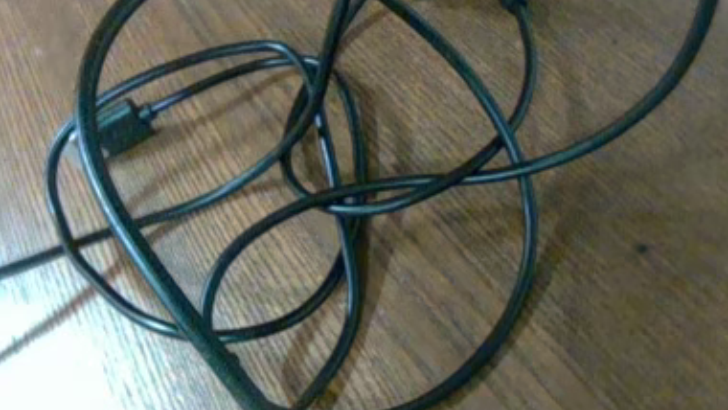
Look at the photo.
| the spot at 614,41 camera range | 8 inches |
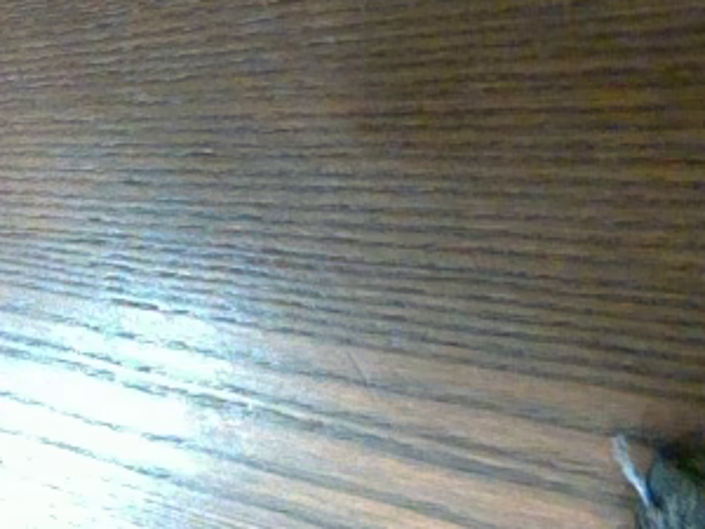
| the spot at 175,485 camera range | 6 inches |
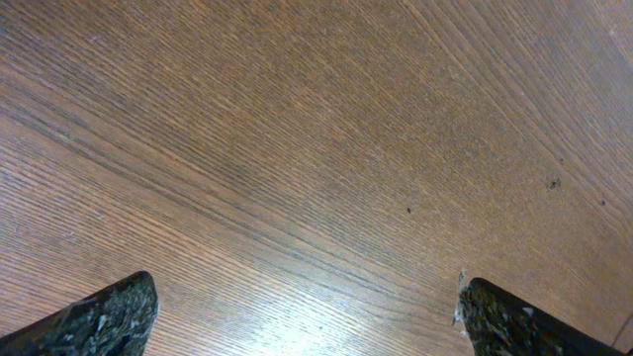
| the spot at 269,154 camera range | 7 inches |
